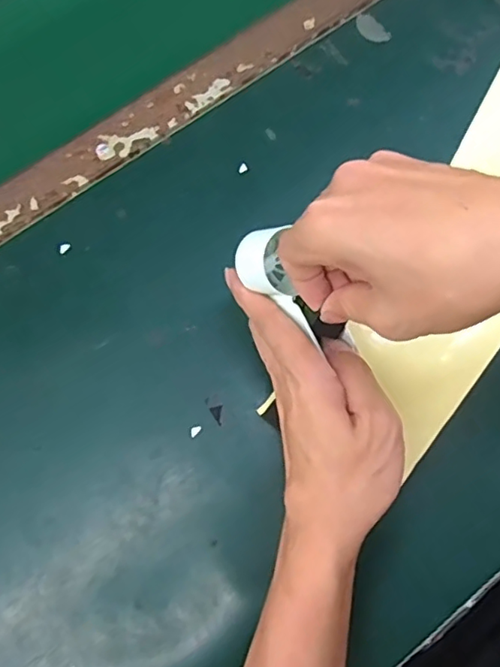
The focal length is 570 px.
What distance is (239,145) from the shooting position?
450mm

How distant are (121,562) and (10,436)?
0.372 ft

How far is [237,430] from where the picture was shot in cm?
40.5

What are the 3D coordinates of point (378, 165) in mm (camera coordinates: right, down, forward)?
(59, -77, 253)

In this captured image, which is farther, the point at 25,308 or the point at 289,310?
the point at 25,308

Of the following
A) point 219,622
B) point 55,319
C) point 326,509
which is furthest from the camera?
point 55,319

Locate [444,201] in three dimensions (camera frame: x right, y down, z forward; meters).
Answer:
(0.079, -0.054, 0.225)

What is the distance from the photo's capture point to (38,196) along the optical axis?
1.459 feet

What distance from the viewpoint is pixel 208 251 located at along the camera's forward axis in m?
0.430

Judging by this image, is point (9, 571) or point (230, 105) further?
point (230, 105)

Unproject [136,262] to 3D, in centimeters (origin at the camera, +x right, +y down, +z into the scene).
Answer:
(-8.4, -5.3, 42.9)

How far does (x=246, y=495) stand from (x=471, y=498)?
0.158 m

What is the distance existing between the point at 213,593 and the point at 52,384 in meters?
0.178

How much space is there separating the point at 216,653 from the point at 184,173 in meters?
0.335

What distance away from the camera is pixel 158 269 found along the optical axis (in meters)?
0.427

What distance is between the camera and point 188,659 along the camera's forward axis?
37.0cm

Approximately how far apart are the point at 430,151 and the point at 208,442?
277 mm

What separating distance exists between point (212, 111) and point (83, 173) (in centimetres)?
11.5

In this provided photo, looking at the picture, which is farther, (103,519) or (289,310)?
(103,519)

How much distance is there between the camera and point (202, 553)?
387 mm

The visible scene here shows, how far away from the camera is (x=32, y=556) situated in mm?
391

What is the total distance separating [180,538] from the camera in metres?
0.389

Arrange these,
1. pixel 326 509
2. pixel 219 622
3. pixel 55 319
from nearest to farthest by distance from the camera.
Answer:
pixel 326 509 → pixel 219 622 → pixel 55 319
